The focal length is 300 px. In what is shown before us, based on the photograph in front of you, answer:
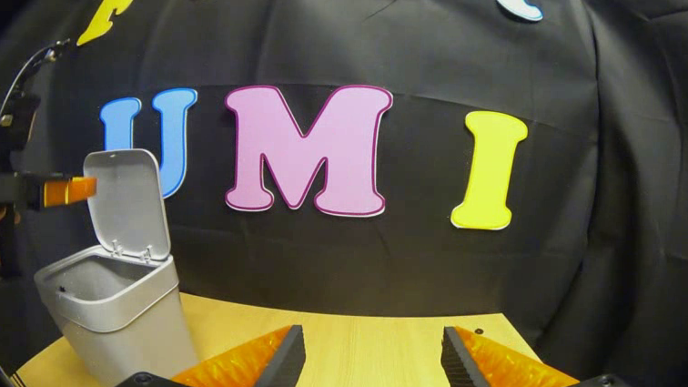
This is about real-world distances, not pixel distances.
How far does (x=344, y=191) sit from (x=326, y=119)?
0.526ft

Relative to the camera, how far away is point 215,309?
0.66 metres

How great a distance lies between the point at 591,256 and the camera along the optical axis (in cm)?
55.9

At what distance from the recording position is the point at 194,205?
0.58m

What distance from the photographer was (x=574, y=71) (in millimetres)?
517

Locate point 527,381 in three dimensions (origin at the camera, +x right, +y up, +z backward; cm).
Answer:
(6.6, -7.7, -6.8)

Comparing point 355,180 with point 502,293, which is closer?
point 355,180

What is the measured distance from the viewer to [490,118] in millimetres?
534

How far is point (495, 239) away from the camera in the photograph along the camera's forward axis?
590 millimetres

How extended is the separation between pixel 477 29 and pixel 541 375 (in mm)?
713

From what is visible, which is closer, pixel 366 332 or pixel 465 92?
pixel 465 92

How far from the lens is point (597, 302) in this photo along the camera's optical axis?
0.50 m

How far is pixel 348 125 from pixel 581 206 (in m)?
0.63

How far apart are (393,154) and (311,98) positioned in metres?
0.20

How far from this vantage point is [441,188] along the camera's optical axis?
0.56 m

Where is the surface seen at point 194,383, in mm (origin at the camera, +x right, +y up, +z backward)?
(-58, -77, -74)

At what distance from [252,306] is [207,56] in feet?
2.29

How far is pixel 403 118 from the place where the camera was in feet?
1.76

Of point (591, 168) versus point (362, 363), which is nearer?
point (362, 363)

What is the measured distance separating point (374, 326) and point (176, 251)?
52.8cm

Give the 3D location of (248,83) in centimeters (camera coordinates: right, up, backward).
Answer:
(-19.4, 25.4, -52.8)
